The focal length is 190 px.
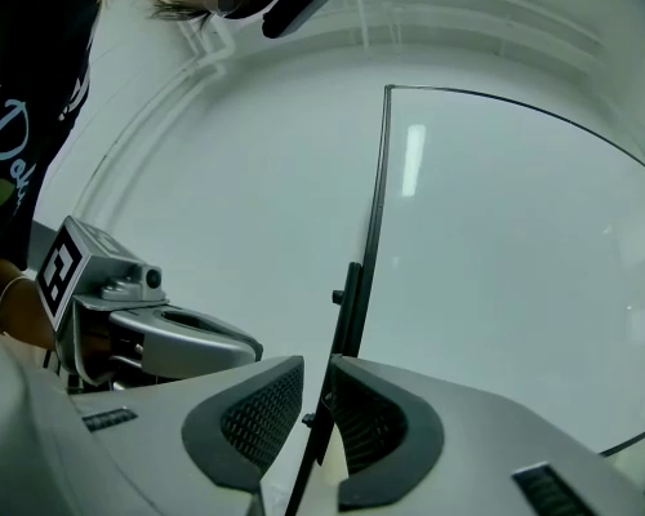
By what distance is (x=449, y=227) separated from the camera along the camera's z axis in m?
0.297

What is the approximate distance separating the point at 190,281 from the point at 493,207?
3.543ft

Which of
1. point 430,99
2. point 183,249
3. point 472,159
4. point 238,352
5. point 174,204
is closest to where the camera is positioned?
point 238,352

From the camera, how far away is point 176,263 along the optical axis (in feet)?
2.822

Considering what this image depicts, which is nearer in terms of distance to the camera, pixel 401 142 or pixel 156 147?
pixel 401 142

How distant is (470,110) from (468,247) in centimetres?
41.4

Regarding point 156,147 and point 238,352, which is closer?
point 238,352

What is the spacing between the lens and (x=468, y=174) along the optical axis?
31.9 centimetres

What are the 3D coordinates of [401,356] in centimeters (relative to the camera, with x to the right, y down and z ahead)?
(11.4, 14.1, 25.2)

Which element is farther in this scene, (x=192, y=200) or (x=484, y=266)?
(x=192, y=200)

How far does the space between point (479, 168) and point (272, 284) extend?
0.684 meters

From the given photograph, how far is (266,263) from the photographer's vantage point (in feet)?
2.373

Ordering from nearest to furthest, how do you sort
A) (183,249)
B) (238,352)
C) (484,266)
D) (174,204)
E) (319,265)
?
(238,352) → (484,266) → (319,265) → (183,249) → (174,204)

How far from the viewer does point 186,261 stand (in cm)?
84.5

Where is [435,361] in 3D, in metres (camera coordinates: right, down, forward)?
(0.162, 0.149, 0.239)

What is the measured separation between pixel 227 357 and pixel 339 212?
2.176 feet

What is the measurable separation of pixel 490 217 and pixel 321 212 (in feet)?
1.819

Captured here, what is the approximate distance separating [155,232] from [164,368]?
131.6cm

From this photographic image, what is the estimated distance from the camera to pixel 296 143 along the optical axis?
918 mm

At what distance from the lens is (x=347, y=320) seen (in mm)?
276

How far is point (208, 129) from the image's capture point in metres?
1.265

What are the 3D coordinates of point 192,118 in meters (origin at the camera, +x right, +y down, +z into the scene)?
(-1.176, -1.275, 1.358)

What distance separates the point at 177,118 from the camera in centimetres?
120.4
